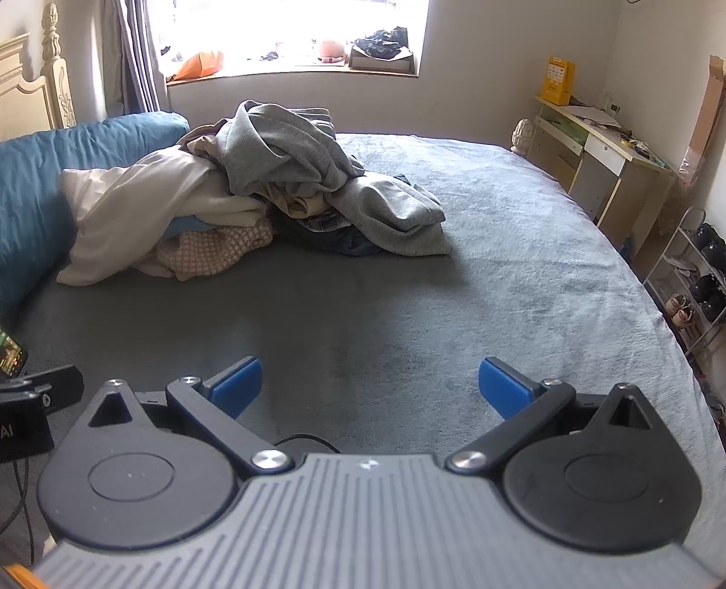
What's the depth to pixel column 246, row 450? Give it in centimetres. 6.2 centimetres.
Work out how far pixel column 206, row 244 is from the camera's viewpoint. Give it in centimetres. 55.7 centimetres.
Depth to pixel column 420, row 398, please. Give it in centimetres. 44.5 centimetres.
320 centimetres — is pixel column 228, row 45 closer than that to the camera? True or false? True.
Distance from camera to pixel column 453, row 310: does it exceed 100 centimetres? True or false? False.
